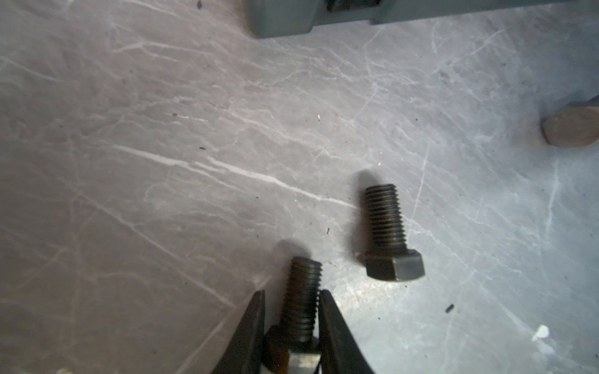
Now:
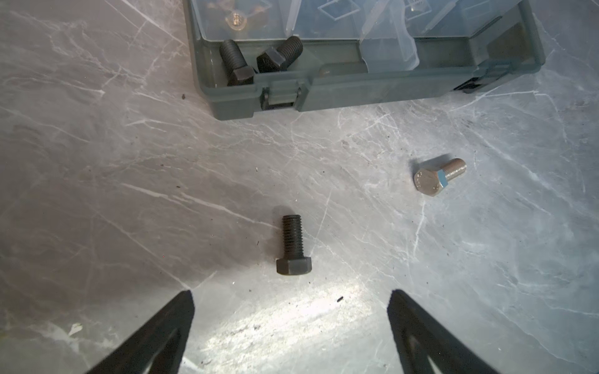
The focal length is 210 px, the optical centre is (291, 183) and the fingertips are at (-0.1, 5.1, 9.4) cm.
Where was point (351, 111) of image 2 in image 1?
[449, 26]
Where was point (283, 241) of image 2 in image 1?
[366, 226]
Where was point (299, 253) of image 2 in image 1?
[400, 245]
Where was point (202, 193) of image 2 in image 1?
[239, 157]
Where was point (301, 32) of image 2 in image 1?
out of view
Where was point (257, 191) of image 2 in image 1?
[322, 152]
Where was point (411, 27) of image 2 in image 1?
out of view
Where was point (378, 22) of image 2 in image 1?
out of view
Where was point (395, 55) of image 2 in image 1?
out of view
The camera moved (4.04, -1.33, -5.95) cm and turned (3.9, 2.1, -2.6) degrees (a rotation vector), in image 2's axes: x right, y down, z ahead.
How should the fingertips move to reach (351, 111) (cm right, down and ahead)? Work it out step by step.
Match in image 1: (449, 26)
Lens distortion: small
With the camera's turn undone = (449, 26) rotated by (-3.9, -2.1, 2.6) degrees = (437, 57)
Shift in x = 437 - 351 = 86 px
Pixels from centre = 437 - 291 = 146 px
Depth = (focal length * move right - pixels from centre * move ahead) / shift = (210 * 4.04 - 146 * (-5.95)) / 86 = (848.4 - (-868.7)) / 86 = 1717.1 / 86 = 20.0 cm
Right of the camera ~ 5.7 cm
Down from the camera ~ -6.4 cm
From the fingertips = (right, down, depth) - fingertips = (5.7, -6.4, 20.0) - (-0.1, 5.1, 9.4) = (5.8, -11.5, 10.6) cm
Would closing now pinch that exact spot? no
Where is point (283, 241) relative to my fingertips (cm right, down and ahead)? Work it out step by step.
Match in image 1: (366, 226)
Lens distortion: small
With the camera's turn undone = (366, 226) rotated by (-3.9, -2.1, 2.6) degrees = (356, 244)
Shift in x = 356 - 283 = 73 px
Pixels from centre = 356 - 291 = 65 px
Depth = (focal length * move right - pixels from centre * move ahead) / shift = (210 * 4.04 - 65 * (-5.95)) / 73 = (848.4 - (-386.75)) / 73 = 1235.15 / 73 = 16.9 cm
Right of the camera ~ -0.7 cm
Down from the camera ~ 4.4 cm
From the fingertips = (right, down, depth) - fingertips = (-0.7, 4.4, 16.9) - (-0.1, 5.1, 9.4) = (-0.6, -0.7, 7.5) cm
Would closing now pinch that exact spot? no
